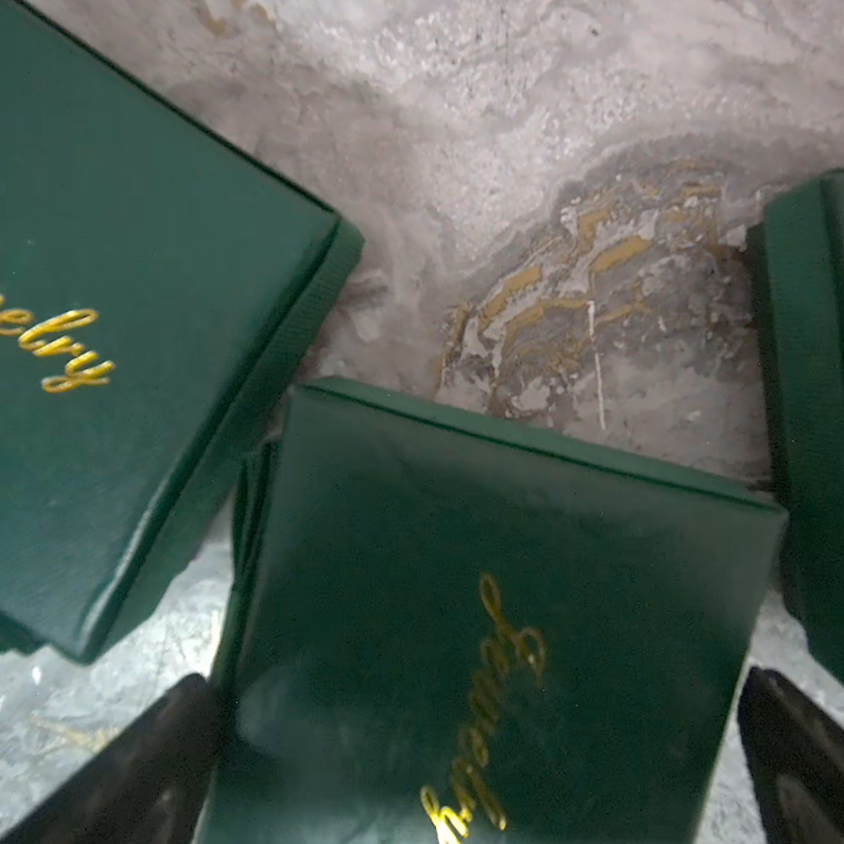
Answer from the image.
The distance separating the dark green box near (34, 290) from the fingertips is 10.1 centimetres.
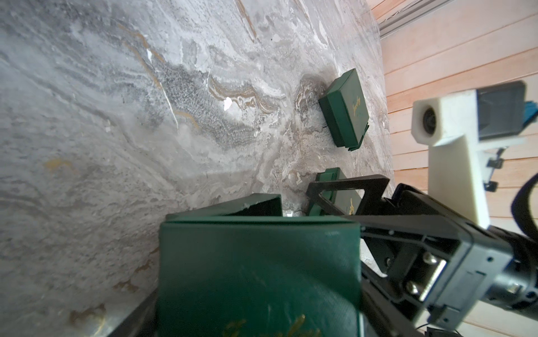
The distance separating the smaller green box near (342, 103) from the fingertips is 23.9 centimetres.
